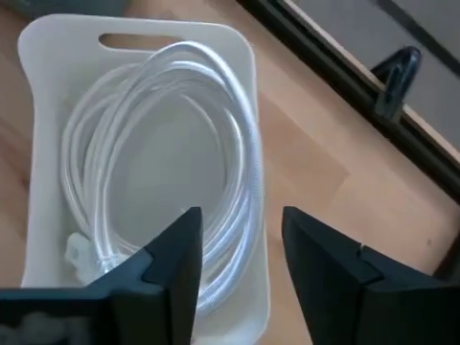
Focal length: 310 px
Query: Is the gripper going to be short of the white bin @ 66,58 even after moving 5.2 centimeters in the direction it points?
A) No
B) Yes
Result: B) Yes
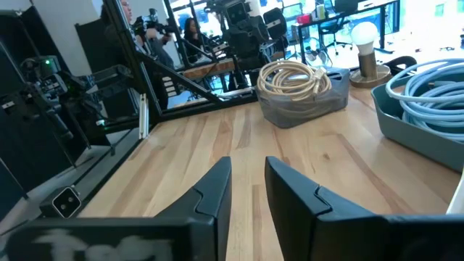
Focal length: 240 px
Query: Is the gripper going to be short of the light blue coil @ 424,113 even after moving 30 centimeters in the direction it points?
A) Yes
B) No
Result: B) No
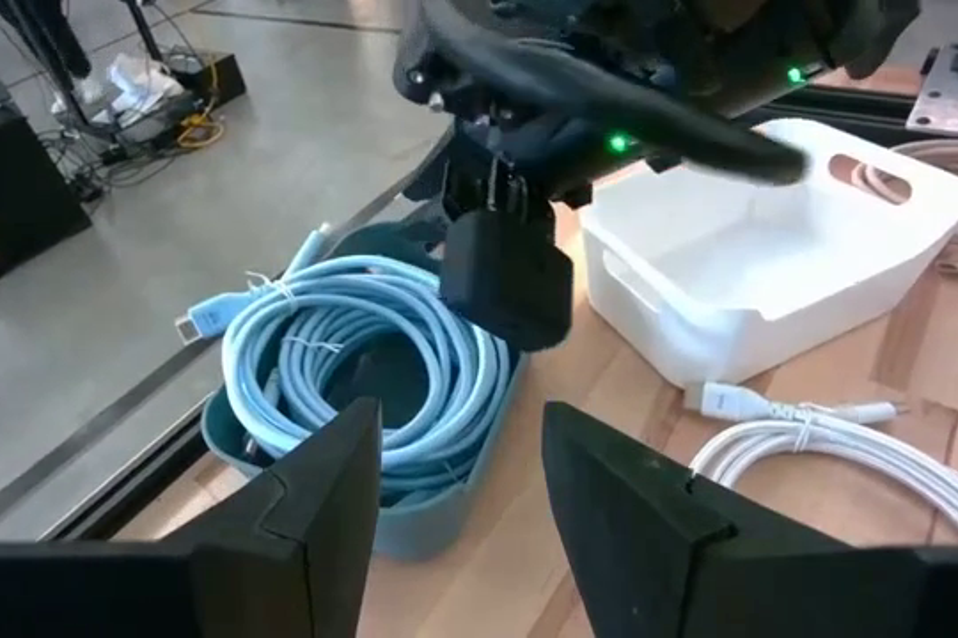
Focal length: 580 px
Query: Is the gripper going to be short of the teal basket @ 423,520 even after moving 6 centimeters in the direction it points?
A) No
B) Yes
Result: B) Yes
